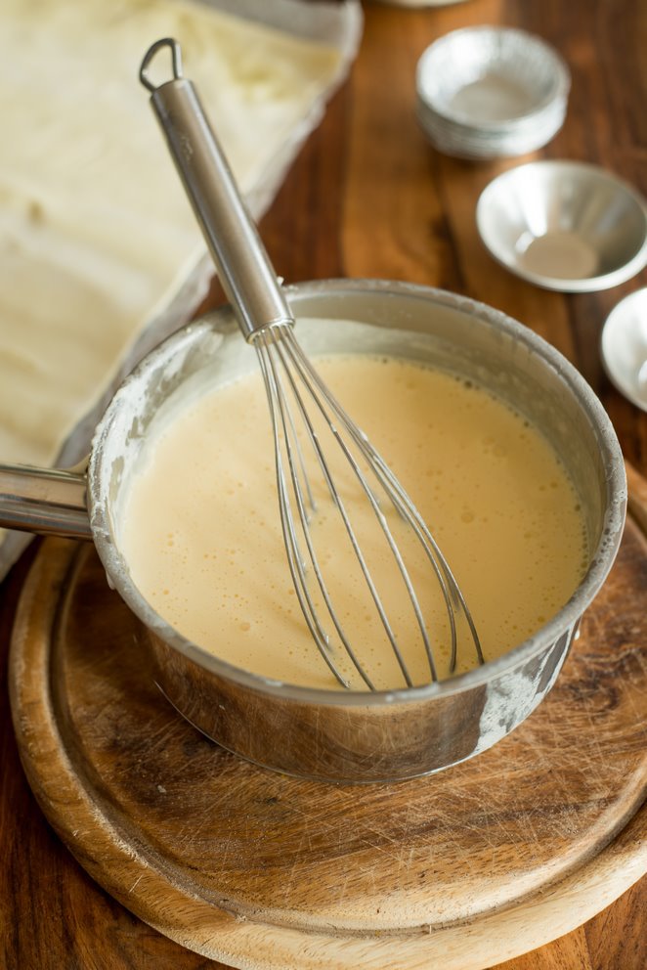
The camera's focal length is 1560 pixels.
[request] The whisk is how far from the camera? A rough figure will do.
[reply] 47 cm
[request] The fluted metal tartlet tin seen at column 491, row 93 is how far from the camera? A rough figure will do.
[reply] 66 cm
[request] width of the fluted metal tartlet tin seen at column 491, row 93? A rough figure will do.
[reply] 6 cm
[request] What's the as-the-crow-flies distance from the fluted metal tartlet tin seen at column 491, row 93 to the whisk seen at column 306, row 415? A rough figure will do.
[reply] 25 cm
